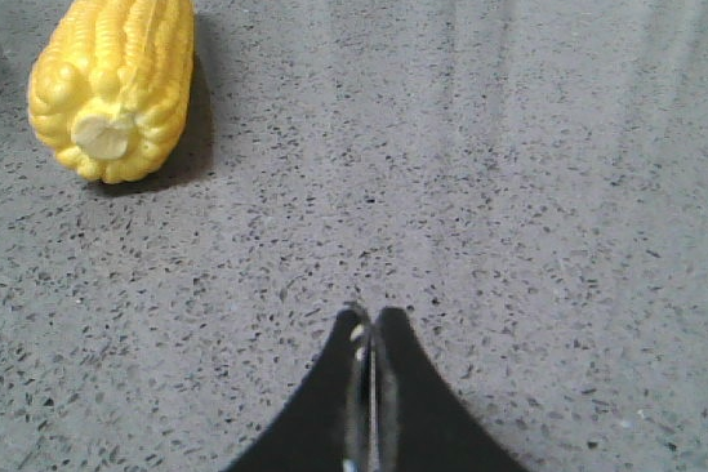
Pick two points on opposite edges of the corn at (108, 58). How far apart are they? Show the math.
Real span ≈ 5.3 cm
Endpoints: (56, 26), (188, 107)
Span in the image = √((188 - 56)² + (107 - 26)²) = 155 px
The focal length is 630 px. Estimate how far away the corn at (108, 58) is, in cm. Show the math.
Depth = focal length × real span / span in the image = 630 × 5.3 / 155 = 21.5 cm
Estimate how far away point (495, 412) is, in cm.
15.1
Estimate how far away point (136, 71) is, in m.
0.202
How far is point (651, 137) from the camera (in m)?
0.245
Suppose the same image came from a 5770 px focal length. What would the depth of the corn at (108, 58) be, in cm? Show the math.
Depth = focal length × real span / span in the image = 5770 × 5.3 / 155 = 197.3 cm
